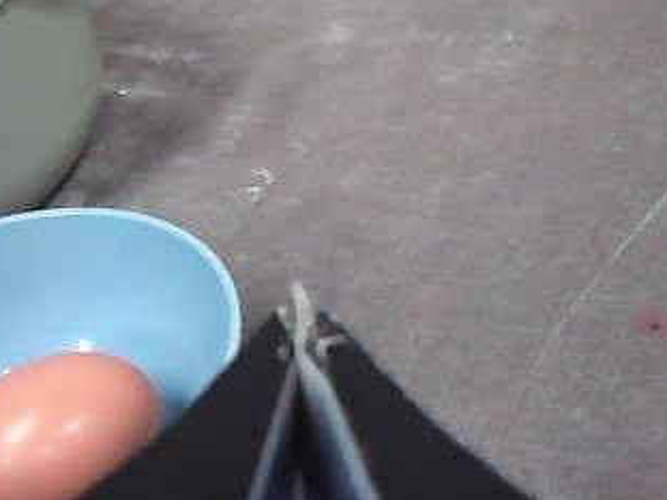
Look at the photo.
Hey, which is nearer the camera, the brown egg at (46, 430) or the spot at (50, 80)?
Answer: brown egg at (46, 430)
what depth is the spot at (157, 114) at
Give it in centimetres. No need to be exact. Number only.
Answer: 44
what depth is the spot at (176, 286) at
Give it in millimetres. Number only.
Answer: 281
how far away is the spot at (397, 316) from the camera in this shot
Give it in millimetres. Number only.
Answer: 320
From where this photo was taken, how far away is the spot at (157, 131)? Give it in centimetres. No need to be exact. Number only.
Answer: 43
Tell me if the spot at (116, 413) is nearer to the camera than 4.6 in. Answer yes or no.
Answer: No.
